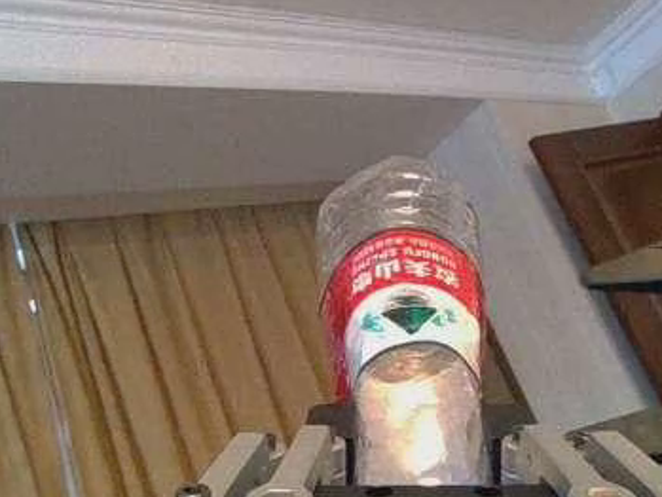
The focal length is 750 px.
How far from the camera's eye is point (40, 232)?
243.2 cm

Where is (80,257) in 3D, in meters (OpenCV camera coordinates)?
(-0.806, 0.028, 2.468)

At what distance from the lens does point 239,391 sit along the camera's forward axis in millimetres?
2506

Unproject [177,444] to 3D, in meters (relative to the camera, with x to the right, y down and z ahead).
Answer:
(-0.466, 0.600, 2.313)

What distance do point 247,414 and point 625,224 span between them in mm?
1365

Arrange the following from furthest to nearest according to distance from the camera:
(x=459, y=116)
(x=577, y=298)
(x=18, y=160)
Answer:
1. (x=459, y=116)
2. (x=577, y=298)
3. (x=18, y=160)

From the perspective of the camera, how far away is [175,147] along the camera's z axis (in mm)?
2189

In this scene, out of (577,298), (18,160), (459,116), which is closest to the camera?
(18,160)

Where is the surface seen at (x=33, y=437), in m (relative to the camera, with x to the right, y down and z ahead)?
(-0.814, 0.518, 2.097)

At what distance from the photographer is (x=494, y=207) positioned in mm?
2552

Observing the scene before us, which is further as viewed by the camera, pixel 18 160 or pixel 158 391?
pixel 158 391

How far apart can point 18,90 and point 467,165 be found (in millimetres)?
1498

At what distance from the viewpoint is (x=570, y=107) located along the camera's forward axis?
276.6 centimetres

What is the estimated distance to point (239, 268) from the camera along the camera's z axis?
2.749 meters

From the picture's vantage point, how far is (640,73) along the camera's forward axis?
108.21 inches

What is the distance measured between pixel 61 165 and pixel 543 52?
1796 mm

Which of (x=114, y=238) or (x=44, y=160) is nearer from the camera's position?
(x=44, y=160)

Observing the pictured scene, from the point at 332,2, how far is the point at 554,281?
3.642ft

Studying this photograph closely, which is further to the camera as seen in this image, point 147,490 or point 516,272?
point 516,272

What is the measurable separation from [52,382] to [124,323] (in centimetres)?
30.5

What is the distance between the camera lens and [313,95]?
2.182 m

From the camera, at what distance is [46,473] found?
2.066m

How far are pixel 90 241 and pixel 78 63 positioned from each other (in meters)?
0.854
